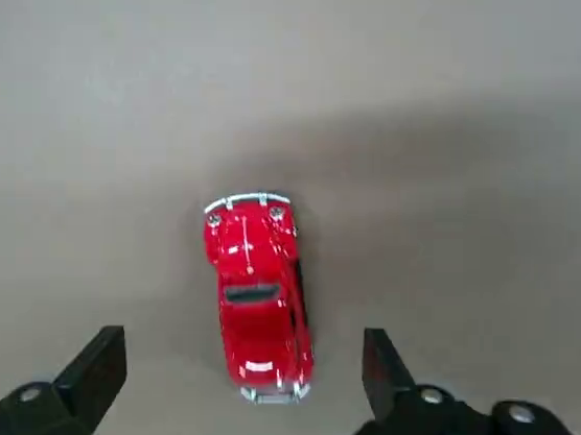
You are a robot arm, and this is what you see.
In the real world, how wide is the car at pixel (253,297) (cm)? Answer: 4.2 cm
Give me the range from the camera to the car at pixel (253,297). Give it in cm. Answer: 18.6 cm
